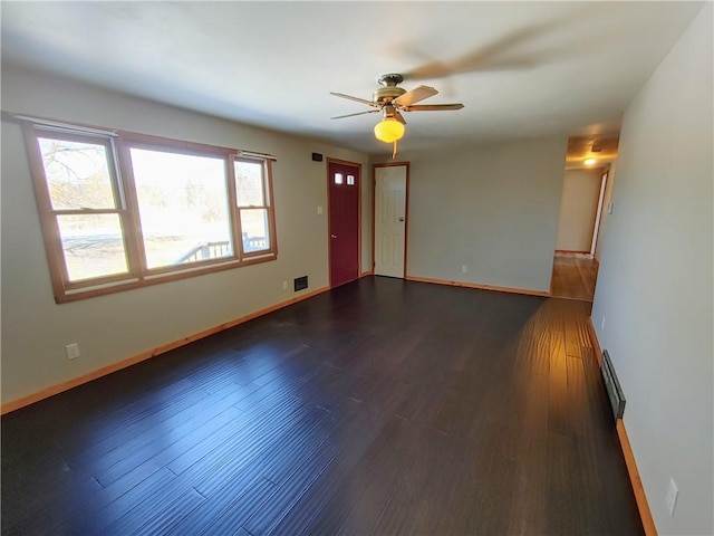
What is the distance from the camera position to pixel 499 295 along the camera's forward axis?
4.83 m

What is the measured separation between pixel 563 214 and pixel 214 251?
849 cm

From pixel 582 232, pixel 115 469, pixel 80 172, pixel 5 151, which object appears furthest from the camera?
pixel 582 232

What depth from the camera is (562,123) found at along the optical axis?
352 centimetres

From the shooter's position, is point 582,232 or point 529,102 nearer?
point 529,102

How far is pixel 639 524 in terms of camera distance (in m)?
1.41

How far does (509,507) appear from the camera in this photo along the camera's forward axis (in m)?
1.49

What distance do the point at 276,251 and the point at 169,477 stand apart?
2832mm

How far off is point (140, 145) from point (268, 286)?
2.06 m

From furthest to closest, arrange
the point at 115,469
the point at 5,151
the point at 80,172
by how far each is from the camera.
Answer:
1. the point at 80,172
2. the point at 5,151
3. the point at 115,469

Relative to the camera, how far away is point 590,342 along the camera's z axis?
10.6 feet

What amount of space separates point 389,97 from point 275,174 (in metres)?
2.24

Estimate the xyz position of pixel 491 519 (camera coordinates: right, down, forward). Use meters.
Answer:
(0.62, 1.16, 1.43)

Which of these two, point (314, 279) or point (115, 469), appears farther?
point (314, 279)

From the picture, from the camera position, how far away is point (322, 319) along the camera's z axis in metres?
3.87

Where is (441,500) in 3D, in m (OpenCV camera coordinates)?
(0.41, 1.14, 1.52)

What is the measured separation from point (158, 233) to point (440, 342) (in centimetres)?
298

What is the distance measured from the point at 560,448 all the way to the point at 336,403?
142 cm

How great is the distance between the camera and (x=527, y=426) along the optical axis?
6.64 ft

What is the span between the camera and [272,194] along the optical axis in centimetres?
403

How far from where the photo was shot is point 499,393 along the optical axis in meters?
2.37

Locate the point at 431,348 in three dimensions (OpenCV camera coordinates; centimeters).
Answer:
(74, 80, 310)

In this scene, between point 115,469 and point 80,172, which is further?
point 80,172
